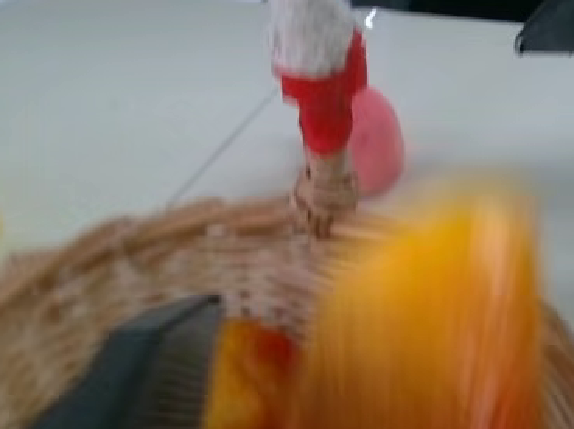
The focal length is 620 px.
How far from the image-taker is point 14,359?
19.1cm

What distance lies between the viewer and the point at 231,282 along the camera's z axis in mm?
222

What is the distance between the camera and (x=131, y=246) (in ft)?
0.66

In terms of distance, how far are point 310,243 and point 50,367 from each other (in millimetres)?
93

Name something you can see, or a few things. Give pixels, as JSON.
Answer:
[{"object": "blurred mango-like fruit", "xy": [430, 426]}]

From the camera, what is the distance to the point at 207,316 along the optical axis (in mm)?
97

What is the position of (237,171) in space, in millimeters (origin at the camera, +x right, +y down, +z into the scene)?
(-32, -28, 417)

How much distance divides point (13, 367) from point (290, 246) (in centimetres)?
9.3

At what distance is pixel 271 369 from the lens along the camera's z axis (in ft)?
0.72

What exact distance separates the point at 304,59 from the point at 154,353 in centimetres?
10.3

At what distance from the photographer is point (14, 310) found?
0.18 m

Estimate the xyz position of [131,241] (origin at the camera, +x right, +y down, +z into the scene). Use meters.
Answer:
(-0.049, 0.009, 0.201)

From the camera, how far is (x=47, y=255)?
19.1cm

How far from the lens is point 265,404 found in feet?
0.68
